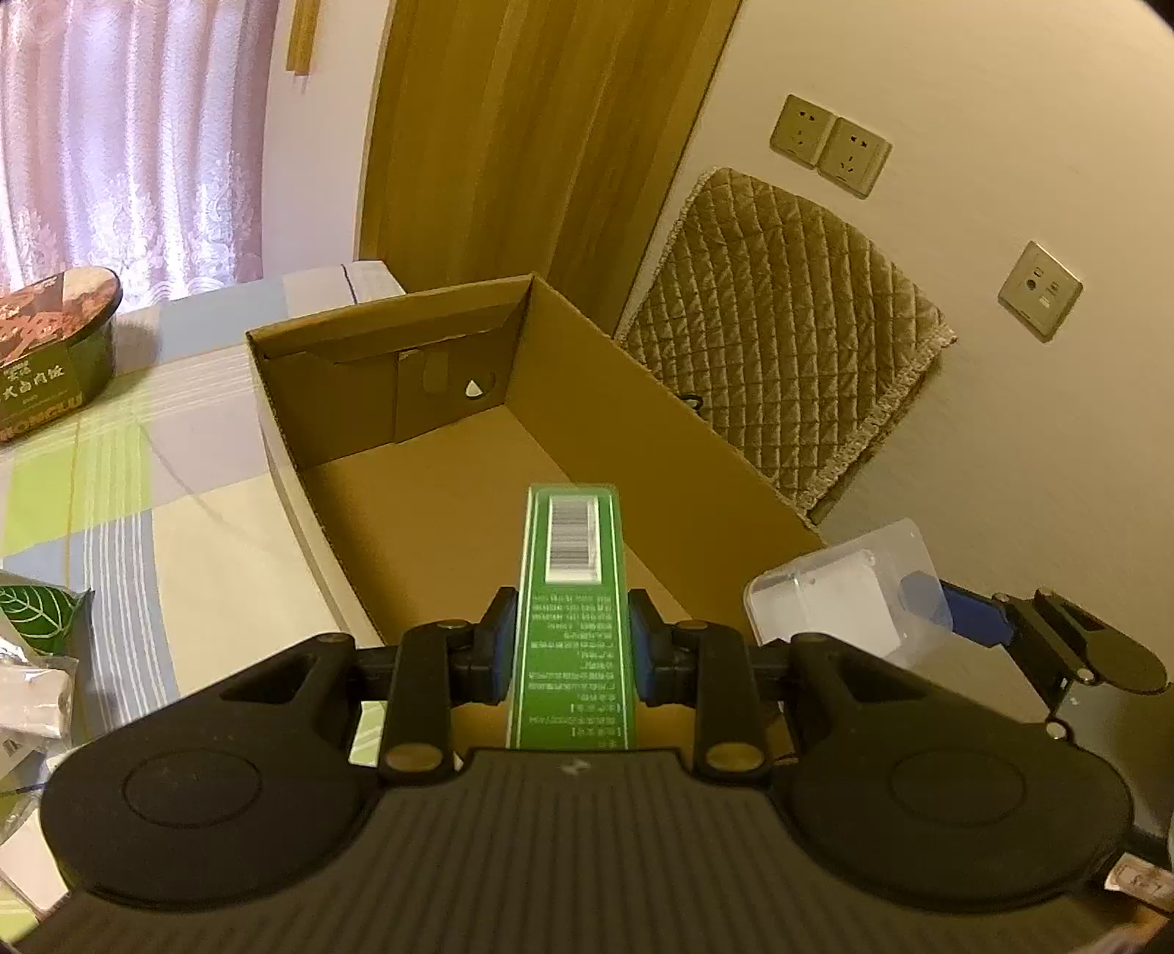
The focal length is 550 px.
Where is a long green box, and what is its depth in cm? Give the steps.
Pixel: (574, 609)
Edges: (518, 617), (626, 617)
Apparent span = 626 - 518 = 108 px
Real span ≈ 2.7 cm
Depth = focal length × real span / apparent span = 550 × 2.7 / 108 = 13.8 cm
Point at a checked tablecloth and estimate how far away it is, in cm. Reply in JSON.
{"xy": [110, 478], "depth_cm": 30.4}
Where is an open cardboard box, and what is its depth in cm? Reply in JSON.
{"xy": [412, 344], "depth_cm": 35.0}
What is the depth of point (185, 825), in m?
0.039
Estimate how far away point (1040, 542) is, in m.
0.503
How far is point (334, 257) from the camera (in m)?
0.643
